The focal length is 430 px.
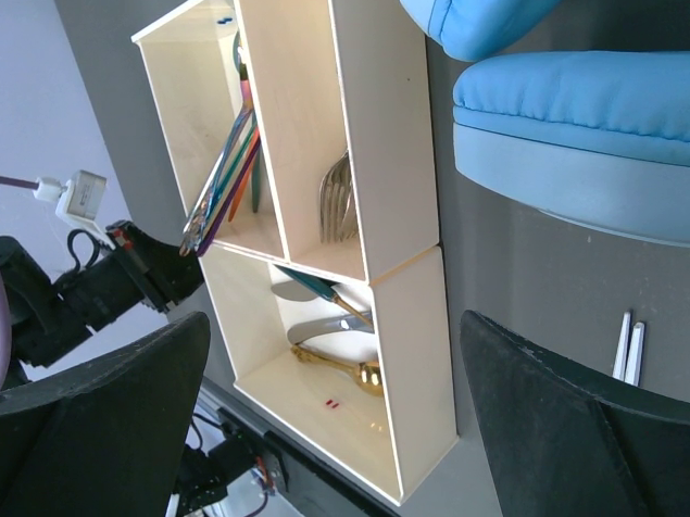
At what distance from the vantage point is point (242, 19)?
0.767 ft

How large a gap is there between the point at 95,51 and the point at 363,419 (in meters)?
0.615

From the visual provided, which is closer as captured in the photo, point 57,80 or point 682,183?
point 682,183

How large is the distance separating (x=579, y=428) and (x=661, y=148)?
0.235ft

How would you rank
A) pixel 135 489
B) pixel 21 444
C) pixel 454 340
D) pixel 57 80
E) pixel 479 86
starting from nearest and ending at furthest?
1. pixel 21 444
2. pixel 135 489
3. pixel 479 86
4. pixel 454 340
5. pixel 57 80

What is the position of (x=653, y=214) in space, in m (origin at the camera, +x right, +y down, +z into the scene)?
(0.080, -0.011, 0.110)

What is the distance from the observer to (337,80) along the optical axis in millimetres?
288

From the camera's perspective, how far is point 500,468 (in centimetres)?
11.3

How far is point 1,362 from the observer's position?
0.338 metres

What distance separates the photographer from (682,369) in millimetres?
201

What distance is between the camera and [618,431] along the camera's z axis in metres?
0.065

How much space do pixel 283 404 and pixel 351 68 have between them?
0.307m

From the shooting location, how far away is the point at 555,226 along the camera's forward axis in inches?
8.72

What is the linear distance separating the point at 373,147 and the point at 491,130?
86mm

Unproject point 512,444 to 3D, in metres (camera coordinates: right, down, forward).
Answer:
(0.041, 0.046, 0.105)

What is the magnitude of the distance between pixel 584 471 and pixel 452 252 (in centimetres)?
20.8

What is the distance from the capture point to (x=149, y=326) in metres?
0.879

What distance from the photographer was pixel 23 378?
1.191 feet

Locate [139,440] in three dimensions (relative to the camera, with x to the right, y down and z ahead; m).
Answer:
(-0.047, 0.042, 0.097)

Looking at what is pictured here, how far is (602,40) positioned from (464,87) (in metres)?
0.079

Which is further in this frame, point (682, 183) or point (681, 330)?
point (681, 330)

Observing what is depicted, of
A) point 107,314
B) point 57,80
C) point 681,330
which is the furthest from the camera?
point 57,80
